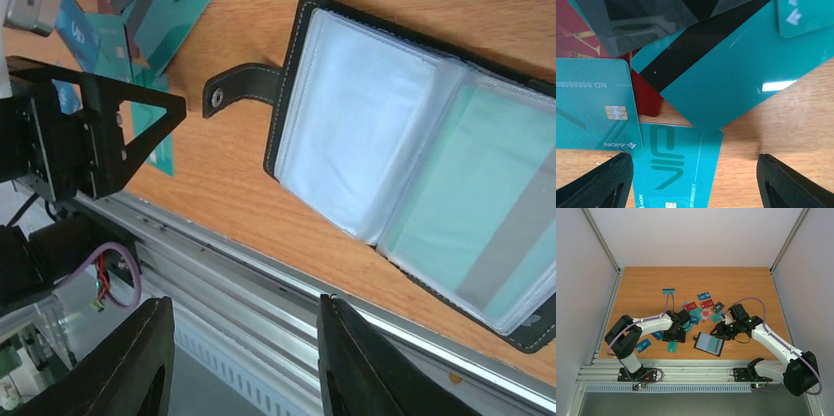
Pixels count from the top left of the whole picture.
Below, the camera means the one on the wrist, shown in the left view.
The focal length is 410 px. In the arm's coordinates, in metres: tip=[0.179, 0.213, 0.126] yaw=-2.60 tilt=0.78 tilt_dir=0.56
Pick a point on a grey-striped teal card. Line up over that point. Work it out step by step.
Grey-striped teal card: pixel (493, 210)
Going straight down, the gripper lands at: (433, 173)
Gap right in the picture ≈ 0.024 m
Gap up in the picture ≈ -0.009 m
Picture right, in the arm's axes = (cos(yaw), sin(yaw)) = (cos(-2.60), sin(-2.60)) = (-0.857, -0.516)
Picture up, in the arm's axes = (-sin(yaw), cos(yaw)) = (0.516, -0.857)
Move = gap right × picture right + gap up × picture up = 0.024 × (-0.857, -0.516) + (-0.009) × (0.516, -0.857) = (-0.025, -0.005) m
Target = tip + move = (0.179, 0.213) + (-0.025, -0.005) = (0.154, 0.208) m
Distance to move = √((-0.025)² + (-0.005)²) = 0.025 m
Lined up already (within 0.02 m)? 0.025 ≥ 0.02, so no
